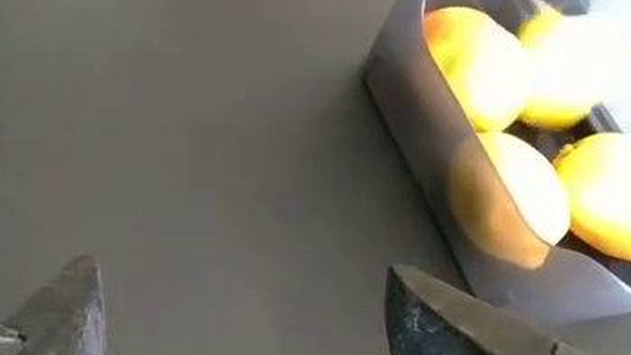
[request] Given the spot at pixel (401,285) and the spot at pixel (482,35), return the one closer to the camera.
[reply] the spot at pixel (401,285)
[request] How far from the spot at pixel (401,285) is the spot at pixel (487,49) (cm)? Roughly is fine.
[reply] approx 26 centimetres
[request] The spot at pixel (487,49) — depth (cm)? Roughly is fine.
[reply] I'd estimate 33 centimetres.
[request] From the camera's point of view, is the spot at pixel (630,11) or the spot at pixel (107,91) farther away?
[reply] I think the spot at pixel (630,11).
[request] Is the spot at pixel (467,309) further away from the camera than the spot at pixel (134,202)? Answer yes or no.
[reply] no
[request] Distance between the spot at pixel (630,11) and the spot at pixel (467,309) please
Answer in cm. Roughly is fine.
[reply] I get 35 centimetres.
